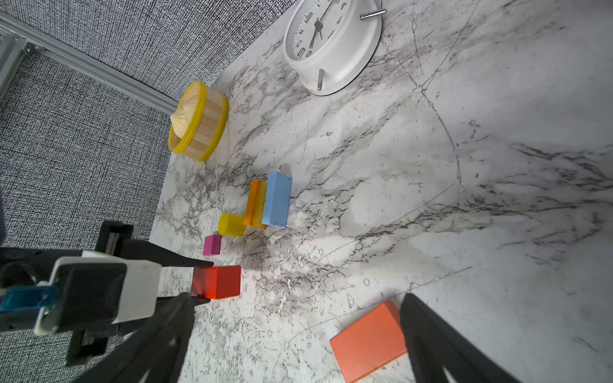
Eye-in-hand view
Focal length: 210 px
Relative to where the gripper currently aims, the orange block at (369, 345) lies 2.1 inches right and 3.3 inches down.
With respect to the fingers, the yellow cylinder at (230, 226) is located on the left.
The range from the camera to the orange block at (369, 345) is 6.2 inches.
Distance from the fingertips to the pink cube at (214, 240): 11.7 inches.
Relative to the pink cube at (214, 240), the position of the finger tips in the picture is lower.
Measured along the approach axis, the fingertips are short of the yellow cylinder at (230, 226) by 7.4 inches.
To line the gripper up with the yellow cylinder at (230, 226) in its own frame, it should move 3.7 inches left and 4.0 inches down.
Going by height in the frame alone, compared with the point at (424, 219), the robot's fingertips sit lower.
